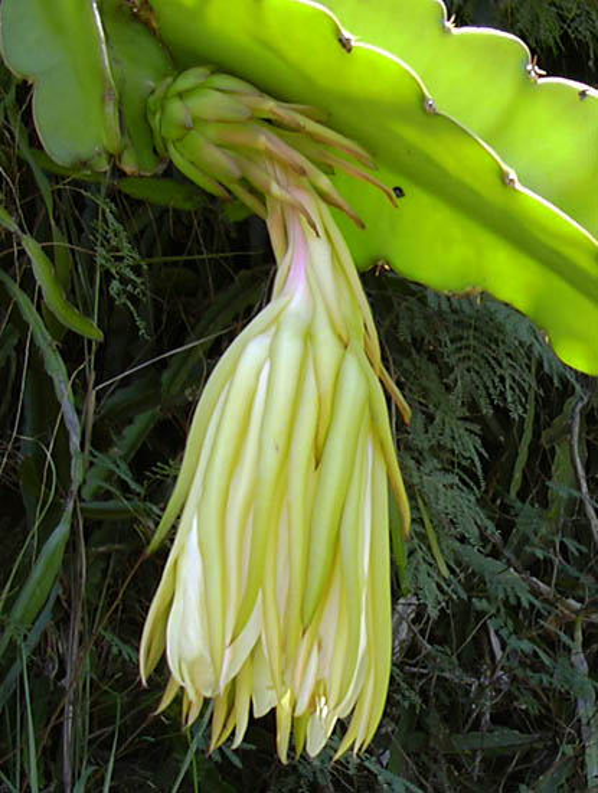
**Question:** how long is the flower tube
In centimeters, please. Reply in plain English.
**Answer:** I'd say 26.0cm.

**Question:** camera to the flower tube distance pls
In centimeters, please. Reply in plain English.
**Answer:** Somewhere near 64.9cm.

